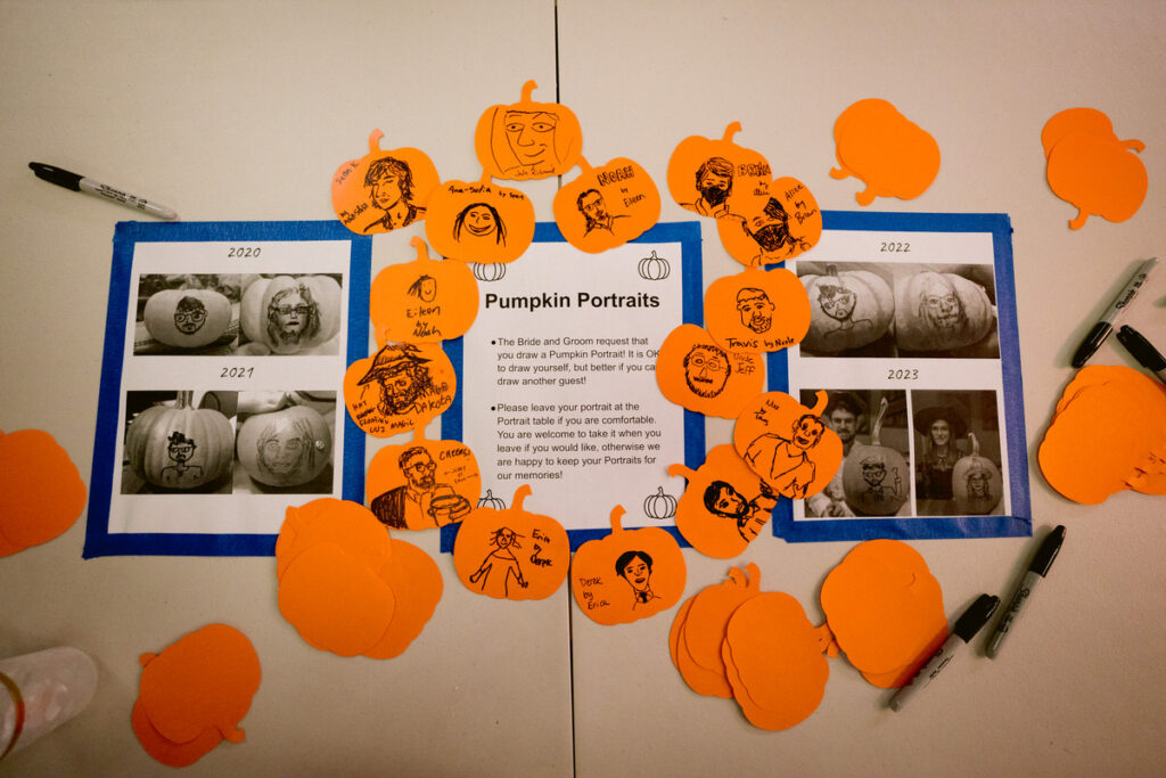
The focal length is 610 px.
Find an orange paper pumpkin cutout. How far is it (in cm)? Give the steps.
Location: (884, 611)
Edges: (871, 540), (897, 685)
Size in the image = √((897 − 871)² + (685 − 540)²) = 147 px
Actual size ≈ 13.3 cm
Distance from the camera = focal length × actual size ÷ size in the image = 610 × 13.3 ÷ 147 = 55.2 cm
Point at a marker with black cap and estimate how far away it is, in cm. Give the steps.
Location: (950, 647)
Edges: (892, 710), (994, 596)
Size in the image = √((994 − 892)² + (710 − 596)²) = 153 px
Actual size ≈ 13.5 cm
Distance from the camera = focal length × actual size ÷ size in the image = 610 × 13.5 ÷ 153 = 53.8 cm
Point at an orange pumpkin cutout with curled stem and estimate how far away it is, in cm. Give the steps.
Location: (627, 574)
Edges: (572, 591), (683, 555)
Size in the image = √((683 − 572)² + (591 − 555)²) = 117 px
Actual size ≈ 10.5 cm
Distance from the camera = focal length × actual size ÷ size in the image = 610 × 10.5 ÷ 117 = 54.7 cm
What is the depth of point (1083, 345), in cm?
57.6
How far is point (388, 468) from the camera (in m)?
0.550
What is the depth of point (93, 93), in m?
0.581
